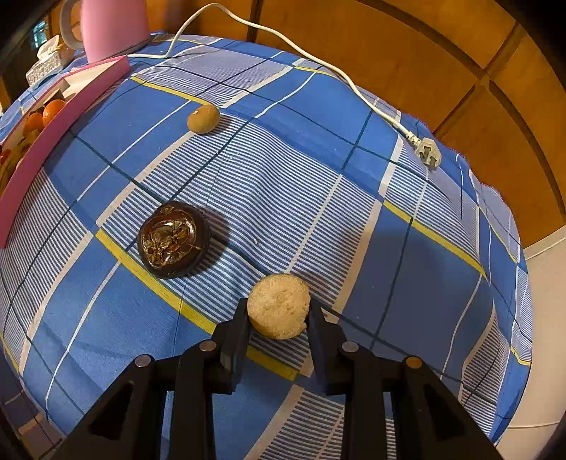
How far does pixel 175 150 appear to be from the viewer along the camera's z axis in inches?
6.01

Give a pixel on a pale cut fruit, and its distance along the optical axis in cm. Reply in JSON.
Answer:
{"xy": [279, 305], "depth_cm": 10.3}

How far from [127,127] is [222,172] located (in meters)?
0.123

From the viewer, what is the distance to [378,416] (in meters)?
0.043

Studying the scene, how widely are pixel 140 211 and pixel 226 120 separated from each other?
0.372ft

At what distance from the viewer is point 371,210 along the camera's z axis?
0.169 meters

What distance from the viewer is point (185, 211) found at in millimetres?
113

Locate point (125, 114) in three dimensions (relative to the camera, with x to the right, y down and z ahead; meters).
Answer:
(-0.162, -0.141, 0.156)

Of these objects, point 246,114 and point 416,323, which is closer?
point 416,323

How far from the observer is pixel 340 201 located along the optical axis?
0.165 metres

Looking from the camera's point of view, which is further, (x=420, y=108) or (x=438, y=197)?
(x=420, y=108)

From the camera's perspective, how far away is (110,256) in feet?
0.371

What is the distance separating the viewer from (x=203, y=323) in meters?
0.114

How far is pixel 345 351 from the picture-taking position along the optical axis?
0.075 m

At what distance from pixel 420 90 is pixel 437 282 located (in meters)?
0.302

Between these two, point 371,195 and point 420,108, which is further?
point 420,108

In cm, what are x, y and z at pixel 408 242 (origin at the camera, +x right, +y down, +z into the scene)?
(11.3, -0.4, 16.5)

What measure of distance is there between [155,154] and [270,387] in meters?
0.190
